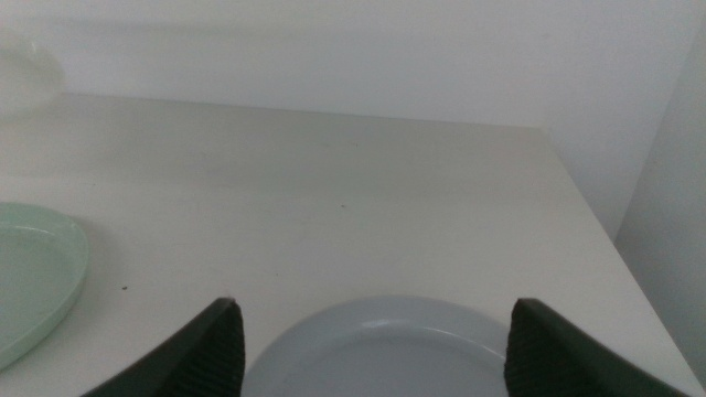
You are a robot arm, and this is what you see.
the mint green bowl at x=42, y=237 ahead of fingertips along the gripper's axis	25 centimeters
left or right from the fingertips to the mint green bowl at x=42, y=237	left
